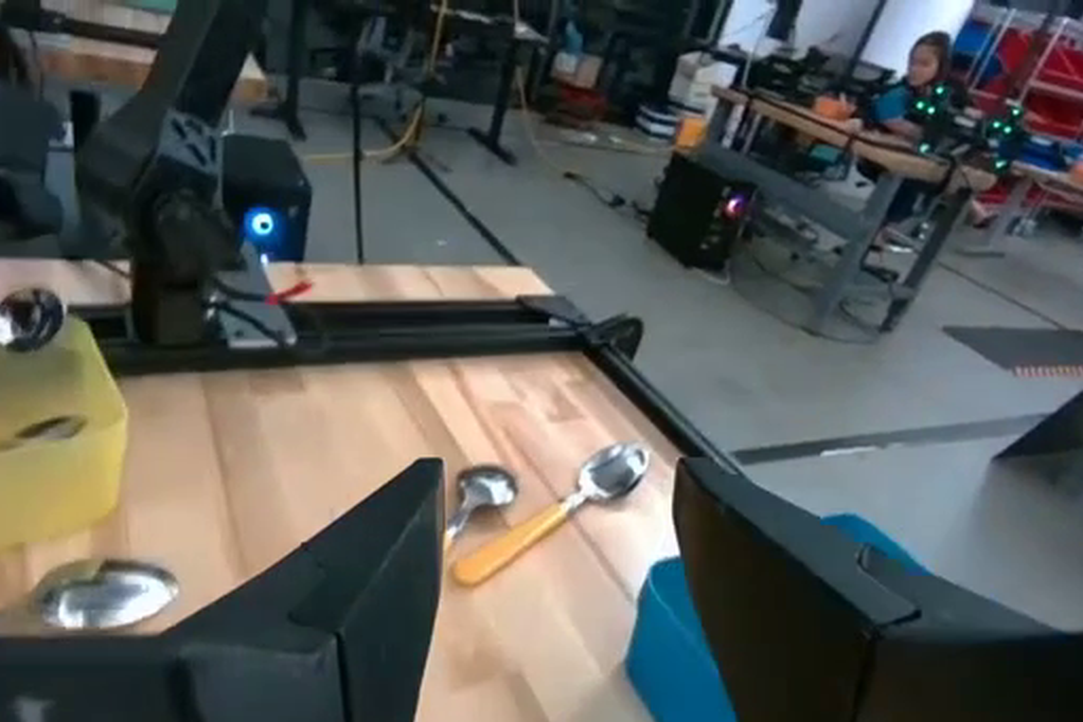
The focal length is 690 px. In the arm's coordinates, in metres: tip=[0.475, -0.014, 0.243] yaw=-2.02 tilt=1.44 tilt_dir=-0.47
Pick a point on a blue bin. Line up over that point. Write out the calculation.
Blue bin: pixel (672, 668)
Where the gripper would land: below the image
Offset right in the image: about 0.109 m
Offset up in the image: about 0.142 m
Image right, in the arm's axes = (cos(yaw), sin(yaw)) = (cos(-2.02), sin(-2.02)) = (-0.434, -0.901)
Image up, in the arm's axes = (-sin(yaw), cos(yaw)) = (0.901, -0.434)
Move = offset right * image right + offset up * image up = 0.109 * (-0.434, -0.901) + 0.142 * (0.901, -0.434) = (0.081, -0.160) m
Target = tip + move = (0.475, -0.014) + (0.081, -0.160) = (0.556, -0.174) m
Distance to move = sqrt(0.081^2 + (-0.160)^2) = 0.179 m
Lined up before the move (within 0.02 m)? 0.179 >= 0.02, so no
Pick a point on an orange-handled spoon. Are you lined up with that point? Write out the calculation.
Orange-handled spoon: pixel (611, 475)
Where the gripper would land: below the image
Offset right in the image: about 0.104 m
Offset up in the image: about 0.318 m
Image right, in the arm's axes = (cos(yaw), sin(yaw)) = (cos(-2.02), sin(-2.02)) = (-0.434, -0.901)
Image up, in the arm's axes = (-sin(yaw), cos(yaw)) = (0.901, -0.434)
Move = offset right * image right + offset up * image up = 0.104 * (-0.434, -0.901) + 0.318 * (0.901, -0.434) = (0.241, -0.232) m
Target = tip + move = (0.475, -0.014) + (0.241, -0.232) = (0.716, -0.246) m
Distance to move = sqrt(0.241^2 + (-0.232)^2) = 0.335 m
Lined up (within 0.02 m)? 0.335 >= 0.02, so no
